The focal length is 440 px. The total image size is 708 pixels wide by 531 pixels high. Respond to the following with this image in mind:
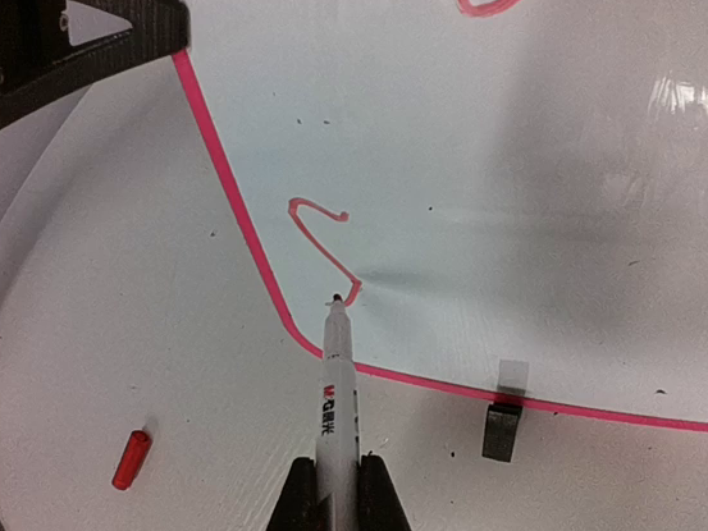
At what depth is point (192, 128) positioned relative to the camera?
34.1 centimetres

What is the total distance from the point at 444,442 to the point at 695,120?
171 mm

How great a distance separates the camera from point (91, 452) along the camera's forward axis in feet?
0.840

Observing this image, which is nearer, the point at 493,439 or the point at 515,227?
the point at 515,227

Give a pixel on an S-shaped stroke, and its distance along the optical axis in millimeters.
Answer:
(325, 252), 154 millimeters

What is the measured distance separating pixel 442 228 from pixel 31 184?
0.509 metres

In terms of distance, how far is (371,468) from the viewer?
3.33 inches

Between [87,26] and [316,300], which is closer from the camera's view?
[316,300]

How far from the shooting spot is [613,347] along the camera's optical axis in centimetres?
13.1

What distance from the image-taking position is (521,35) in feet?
0.264

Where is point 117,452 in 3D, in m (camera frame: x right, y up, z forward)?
(-0.158, -0.127, 0.250)

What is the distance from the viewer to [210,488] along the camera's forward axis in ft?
0.729

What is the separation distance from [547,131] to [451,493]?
0.167 meters

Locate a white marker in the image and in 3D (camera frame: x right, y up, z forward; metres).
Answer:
(339, 410), at (-0.003, -0.035, 0.103)

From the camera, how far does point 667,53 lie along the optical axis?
2.71 inches

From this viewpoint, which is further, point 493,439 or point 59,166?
point 59,166

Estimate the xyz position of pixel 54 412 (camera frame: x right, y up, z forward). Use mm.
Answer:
(-235, -119, 280)

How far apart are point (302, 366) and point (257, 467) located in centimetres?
6.2

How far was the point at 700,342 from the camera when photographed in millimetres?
113
